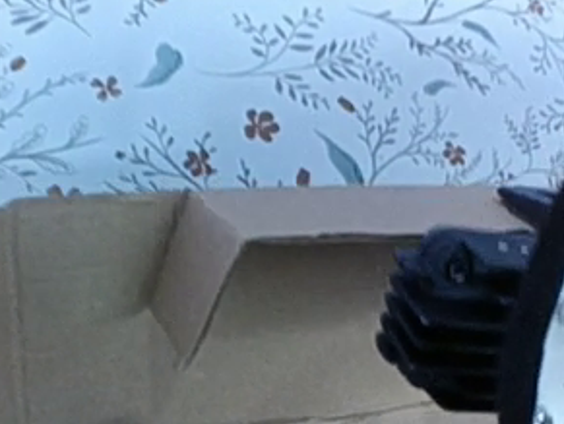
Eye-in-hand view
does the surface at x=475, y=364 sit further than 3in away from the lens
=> yes
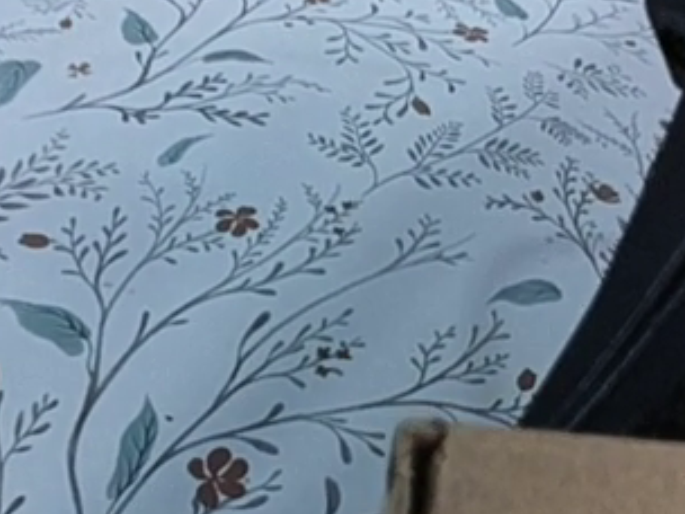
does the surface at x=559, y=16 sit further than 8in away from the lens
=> yes
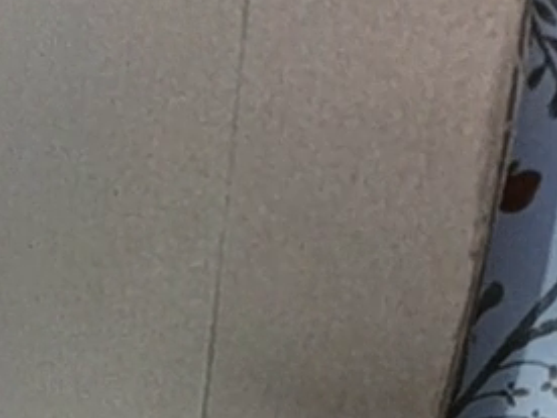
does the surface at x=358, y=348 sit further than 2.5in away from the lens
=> yes
